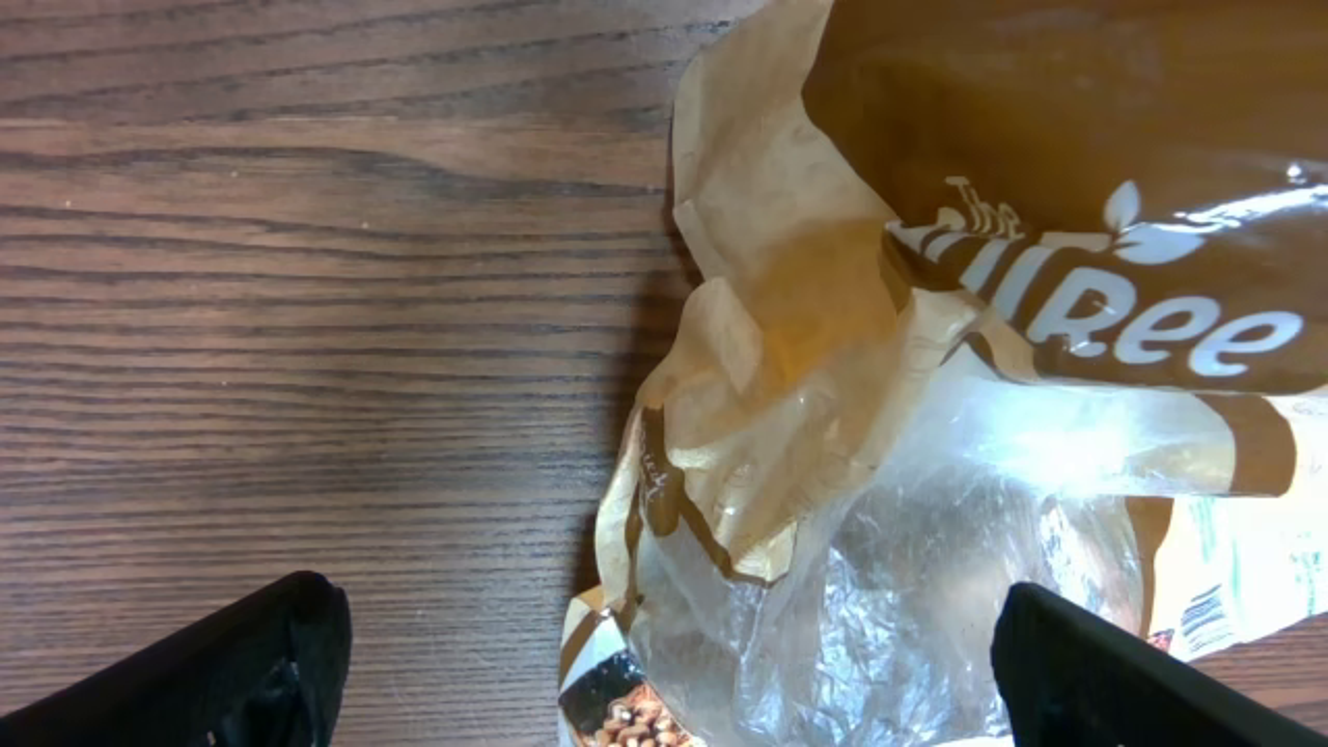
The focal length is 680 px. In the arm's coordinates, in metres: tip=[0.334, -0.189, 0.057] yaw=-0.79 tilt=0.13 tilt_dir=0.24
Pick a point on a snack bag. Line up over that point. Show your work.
Snack bag: pixel (976, 397)
Going straight down, the gripper lands at: (649, 502)
Error right in the image ~ 0.052 m
Error up in the image ~ 0.025 m
Image right, in the arm's axes = (cos(yaw), sin(yaw)) = (cos(-0.79), sin(-0.79)) = (0.704, -0.710)
Image up, in the arm's axes = (-sin(yaw), cos(yaw)) = (0.710, 0.704)
Move = error right * image right + error up * image up = 0.052 * (0.704, -0.710) + 0.025 * (0.710, 0.704) = (0.054, -0.019) m
New position = tip + move = (0.334, -0.189) + (0.054, -0.019) = (0.388, -0.208) m
Distance to move = sqrt(0.054**2 + (-0.019)**2) = 0.057 m
Lined up before the move (within 0.02 m)? 0.057 >= 0.02, so no
